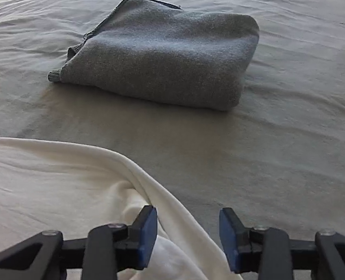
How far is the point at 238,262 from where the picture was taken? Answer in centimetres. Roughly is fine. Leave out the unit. 9
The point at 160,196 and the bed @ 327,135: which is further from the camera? bed @ 327,135
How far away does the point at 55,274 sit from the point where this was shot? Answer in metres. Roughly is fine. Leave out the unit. 0.07
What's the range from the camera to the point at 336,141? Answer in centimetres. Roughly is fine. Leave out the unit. 28
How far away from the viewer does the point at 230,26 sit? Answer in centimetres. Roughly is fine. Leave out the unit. 34
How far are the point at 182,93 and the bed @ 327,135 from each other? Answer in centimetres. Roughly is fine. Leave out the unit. 16
